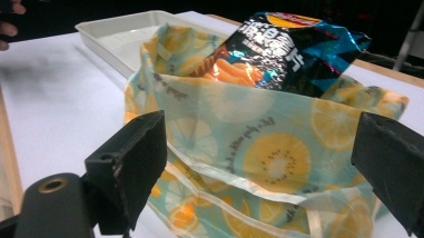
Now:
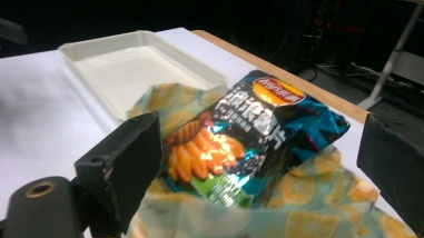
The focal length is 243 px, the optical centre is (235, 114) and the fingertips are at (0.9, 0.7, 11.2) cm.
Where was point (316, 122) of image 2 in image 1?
[334, 48]
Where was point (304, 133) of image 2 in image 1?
[322, 61]
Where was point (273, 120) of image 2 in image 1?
[289, 42]
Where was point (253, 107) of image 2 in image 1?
[268, 33]
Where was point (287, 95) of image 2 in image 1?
[302, 21]
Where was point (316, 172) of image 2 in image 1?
[339, 100]
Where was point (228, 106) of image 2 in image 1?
[243, 36]
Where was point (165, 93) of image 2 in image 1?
[179, 37]
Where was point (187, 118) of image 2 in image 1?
[202, 60]
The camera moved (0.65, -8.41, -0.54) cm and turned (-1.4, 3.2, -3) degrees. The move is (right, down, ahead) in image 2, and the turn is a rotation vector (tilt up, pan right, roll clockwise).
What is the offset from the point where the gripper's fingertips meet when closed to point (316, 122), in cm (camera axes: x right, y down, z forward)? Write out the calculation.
In image 1: (334, 48)
Lens distortion: small
Corrected for the turn = (334, 48) rotated by (1.4, -3.2, 3) degrees = (323, 48)
Shift in y = 48 - 122 = -74 px
Pixels from centre = 48 - 114 = -66 px
Depth = (focal length × move down - pixels from centre × move ahead) / shift = (243 × (-8.41) - (-66) × (-0.54)) / (-74) = (-2043.63 - 35.64) / (-74) = -2079.27 / (-74) = 28.1 cm
Right of the camera = (x - centre x) × depth / focal length = (316 - 235) × 28.1 / 243 = 9.4 cm
Down from the camera = (y - centre y) × depth / focal length = (122 - 114) × 28.1 / 243 = 0.9 cm
From the fingertips = (right, down, depth) - fingertips = (9.4, 0.9, 28.1) - (0.9, 0.7, 11.2) = (8.5, 0.2, 16.9) cm
Between the fingers? no
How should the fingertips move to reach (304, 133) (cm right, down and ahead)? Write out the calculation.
In image 1: (322, 61)
Lens distortion: small
Corrected for the turn = (322, 61) rotated by (1.4, -3.2, 3) degrees = (310, 60)
Shift in y = 60 - 133 = -73 px
Pixels from centre = 60 - 114 = -54 px
Depth = (focal length × move down - pixels from centre × move ahead) / shift = (243 × (-8.41) - (-54) × (-0.54)) / (-73) = (-2043.63 - 29.16) / (-73) = -2072.79 / (-73) = 28.4 cm
Right of the camera = (x - centre x) × depth / focal length = (304 - 235) × 28.4 / 243 = 8.1 cm
Down from the camera = (y - centre y) × depth / focal length = (133 - 114) × 28.4 / 243 = 2.2 cm
From the fingertips = (right, down, depth) - fingertips = (8.1, 2.2, 28.4) - (0.9, 0.7, 11.2) = (7.2, 1.5, 17.2) cm
Between the fingers? no
